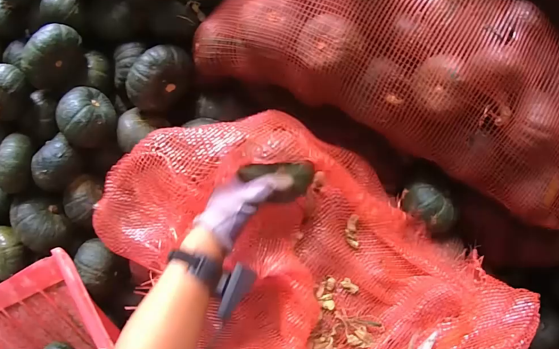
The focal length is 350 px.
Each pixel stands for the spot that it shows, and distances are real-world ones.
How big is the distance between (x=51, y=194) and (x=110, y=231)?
141 millimetres

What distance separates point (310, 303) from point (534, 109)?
0.39m

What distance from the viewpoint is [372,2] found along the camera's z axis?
0.40m

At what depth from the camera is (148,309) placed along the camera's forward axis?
33.6 cm

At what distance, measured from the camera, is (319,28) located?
43.0 cm

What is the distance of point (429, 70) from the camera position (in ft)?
1.32

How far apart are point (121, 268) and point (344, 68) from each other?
1.682ft

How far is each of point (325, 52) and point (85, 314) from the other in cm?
50.1

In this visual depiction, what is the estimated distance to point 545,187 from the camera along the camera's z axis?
382mm

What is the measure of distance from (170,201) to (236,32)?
0.849 feet

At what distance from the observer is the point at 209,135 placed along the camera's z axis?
0.43 meters

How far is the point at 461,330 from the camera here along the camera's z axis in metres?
0.39

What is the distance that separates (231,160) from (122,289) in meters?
0.37

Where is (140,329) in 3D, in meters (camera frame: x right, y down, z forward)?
(-0.144, 0.159, 0.315)

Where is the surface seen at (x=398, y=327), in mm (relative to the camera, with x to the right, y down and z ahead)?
(171, 218, 448)

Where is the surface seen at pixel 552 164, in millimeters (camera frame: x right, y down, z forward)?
(370, -19, 368)

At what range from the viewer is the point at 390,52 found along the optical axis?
416 mm

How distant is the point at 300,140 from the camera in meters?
0.46
